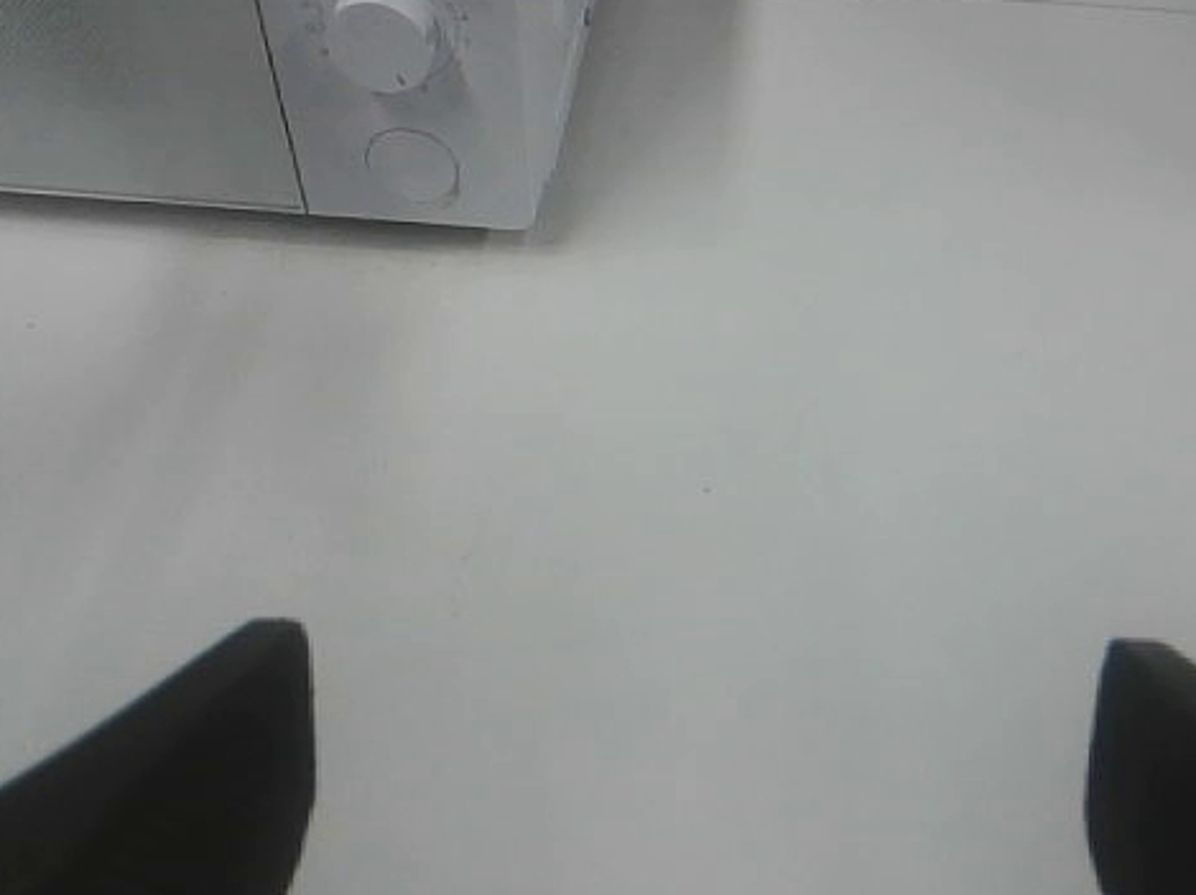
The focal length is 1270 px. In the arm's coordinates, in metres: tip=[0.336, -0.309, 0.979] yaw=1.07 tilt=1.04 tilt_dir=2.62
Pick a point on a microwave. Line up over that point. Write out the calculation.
Microwave: pixel (108, 54)
Going straight down, the gripper lands: below the picture
Gap right in the picture: about -0.208 m
Gap up in the picture: about 0.339 m
Picture right, in the arm's axes = (cos(yaw), sin(yaw)) = (cos(1.07), sin(1.07)) = (0.480, 0.877)
Picture up, in the arm's axes = (-sin(yaw), cos(yaw)) = (-0.877, 0.480)
Move = gap right * picture right + gap up * picture up = -0.208 * (0.480, 0.877) + 0.339 * (-0.877, 0.480) = (-0.397, -0.020) m
Target = tip + move = (0.336, -0.309) + (-0.397, -0.020) = (-0.061, -0.329) m
Distance to move = sqrt((-0.397)^2 + (-0.020)^2) = 0.398 m
Lined up already (within 0.02 m)? 0.398 >= 0.02, so no
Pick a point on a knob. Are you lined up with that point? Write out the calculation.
Knob: pixel (383, 34)
Going straight down, the gripper lands: below the picture
Gap right in the picture: about -0.102 m
Gap up in the picture: about 0.319 m
Picture right, in the arm's axes = (cos(yaw), sin(yaw)) = (cos(1.07), sin(1.07)) = (0.480, 0.877)
Picture up, in the arm's axes = (-sin(yaw), cos(yaw)) = (-0.877, 0.480)
Move = gap right * picture right + gap up * picture up = -0.102 * (0.480, 0.877) + 0.319 * (-0.877, 0.480) = (-0.329, 0.064) m
Target = tip + move = (0.336, -0.309) + (-0.329, 0.064) = (0.007, -0.245) m
Distance to move = sqrt((-0.329)^2 + 0.064^2) = 0.335 m
Lined up (within 0.02 m)? 0.335 >= 0.02, so no
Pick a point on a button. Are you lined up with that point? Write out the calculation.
Button: pixel (409, 161)
Going straight down, the gripper lands: below the picture
Gap right in the picture: about -0.103 m
Gap up in the picture: about 0.328 m
Picture right, in the arm's axes = (cos(yaw), sin(yaw)) = (cos(1.07), sin(1.07)) = (0.480, 0.877)
Picture up, in the arm's axes = (-sin(yaw), cos(yaw)) = (-0.877, 0.480)
Move = gap right * picture right + gap up * picture up = -0.103 * (0.480, 0.877) + 0.328 * (-0.877, 0.480) = (-0.337, 0.067) m
Target = tip + move = (0.336, -0.309) + (-0.337, 0.067) = (-0.001, -0.242) m
Distance to move = sqrt((-0.337)^2 + 0.067^2) = 0.344 m
Lined up (within 0.02 m)? 0.344 >= 0.02, so no
